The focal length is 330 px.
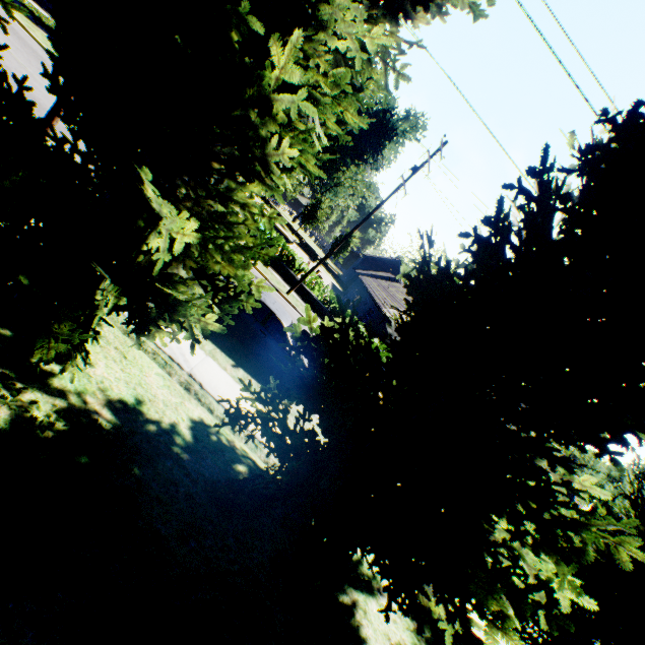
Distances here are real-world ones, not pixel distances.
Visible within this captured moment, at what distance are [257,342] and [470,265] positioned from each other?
6.19 meters

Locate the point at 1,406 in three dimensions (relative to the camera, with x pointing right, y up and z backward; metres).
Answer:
(-3.49, -0.91, -3.51)

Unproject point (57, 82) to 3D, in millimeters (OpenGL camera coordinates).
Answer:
(-2964, 2677, -3608)

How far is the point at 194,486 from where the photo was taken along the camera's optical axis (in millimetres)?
4765

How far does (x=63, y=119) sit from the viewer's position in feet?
12.3

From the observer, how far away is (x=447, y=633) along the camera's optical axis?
4.37 meters

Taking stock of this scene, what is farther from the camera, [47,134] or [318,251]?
[318,251]

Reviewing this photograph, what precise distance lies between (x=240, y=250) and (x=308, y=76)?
213cm

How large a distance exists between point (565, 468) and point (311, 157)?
4.93 meters

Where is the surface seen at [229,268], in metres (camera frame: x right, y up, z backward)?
(-1.16, 0.67, -4.01)

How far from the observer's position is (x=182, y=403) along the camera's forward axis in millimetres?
6260

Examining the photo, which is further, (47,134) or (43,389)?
(43,389)

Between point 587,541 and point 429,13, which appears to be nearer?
point 587,541

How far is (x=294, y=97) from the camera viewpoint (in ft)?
9.90

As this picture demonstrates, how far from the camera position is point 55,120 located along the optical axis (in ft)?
22.0

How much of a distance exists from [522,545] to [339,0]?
5.92 meters

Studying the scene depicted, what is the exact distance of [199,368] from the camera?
7594 millimetres

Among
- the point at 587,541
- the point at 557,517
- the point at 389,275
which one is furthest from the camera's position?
the point at 389,275

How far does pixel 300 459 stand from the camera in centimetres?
413

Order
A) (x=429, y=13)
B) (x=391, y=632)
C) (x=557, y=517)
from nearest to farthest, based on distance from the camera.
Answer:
(x=557, y=517)
(x=429, y=13)
(x=391, y=632)

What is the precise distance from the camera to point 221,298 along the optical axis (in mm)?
5150

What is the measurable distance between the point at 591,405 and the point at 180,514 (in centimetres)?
502

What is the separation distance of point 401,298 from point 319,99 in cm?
2966
